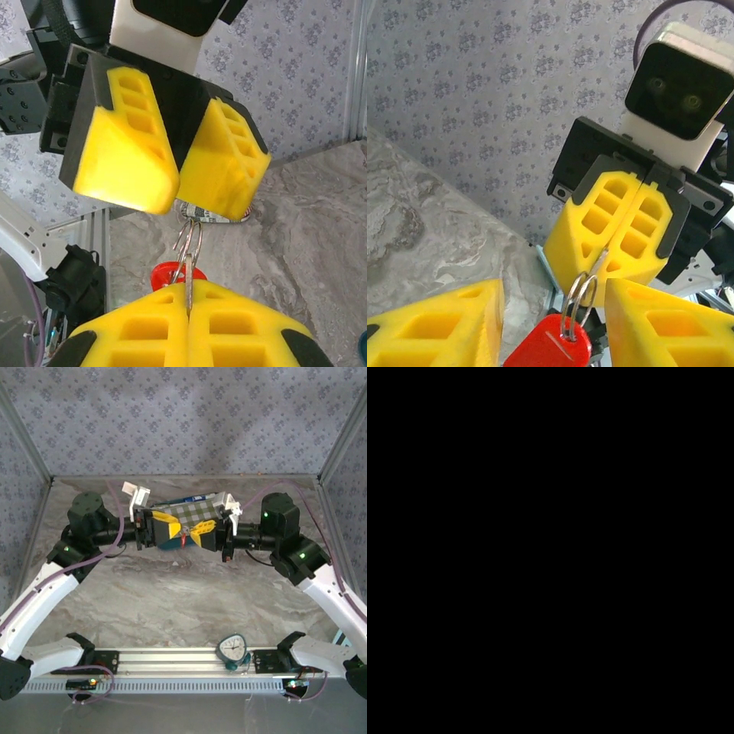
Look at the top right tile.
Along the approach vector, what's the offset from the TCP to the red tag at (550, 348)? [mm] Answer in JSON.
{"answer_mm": 9}
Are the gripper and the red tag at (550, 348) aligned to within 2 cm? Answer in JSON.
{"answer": false}
